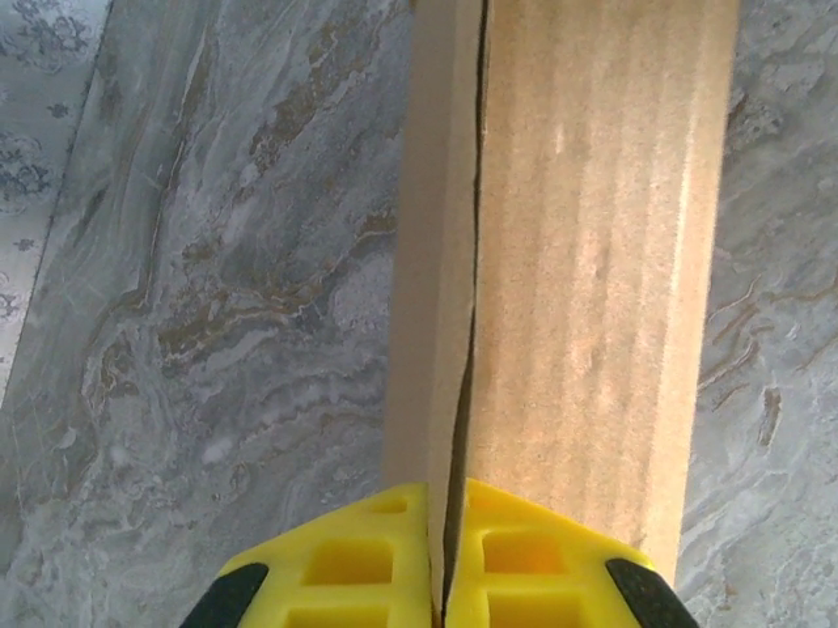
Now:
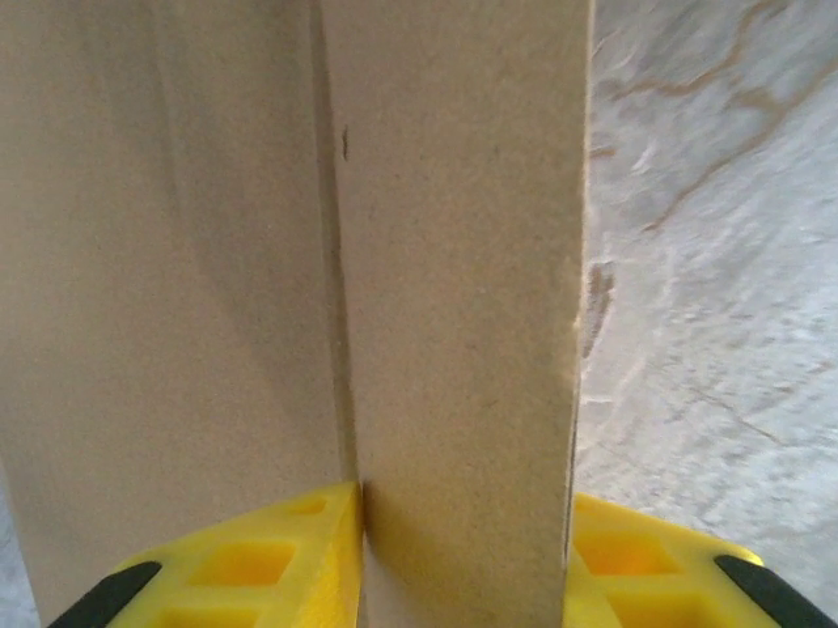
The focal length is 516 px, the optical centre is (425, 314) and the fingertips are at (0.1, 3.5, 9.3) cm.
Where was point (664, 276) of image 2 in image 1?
[812, 394]
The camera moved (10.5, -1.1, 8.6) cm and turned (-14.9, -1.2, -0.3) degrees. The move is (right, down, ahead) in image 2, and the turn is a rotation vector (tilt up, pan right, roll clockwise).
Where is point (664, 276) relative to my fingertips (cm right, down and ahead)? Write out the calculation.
Match in image 1: (812, 394)
Lens distortion: small
Corrected for the turn = (812, 394) rotated by (14.9, 1.2, 0.3) degrees = (826, 261)
Shift in x = 826 - 664 = 162 px
Pixels from centre = 826 - 425 = 401 px
Depth = (focal length · move right - pixels from centre · move ahead) / shift = (516 · 10.5 - 401 · 8.6) / 162 = (5418 - 3448.6) / 162 = 1969.4 / 162 = 12.2 cm
Right of the camera = (x - centre x) · depth / focal length = (664 - 425) · 12.2 / 516 = 5.7 cm
Down from the camera = (y - centre y) · depth / focal length = (276 - 314) · 12.2 / 516 = -0.9 cm
From the fingertips = (right, down, depth) - fingertips = (5.7, -0.9, 12.2) - (0.1, 3.5, 9.3) = (5.6, -4.4, 2.9) cm
Between the fingers? no
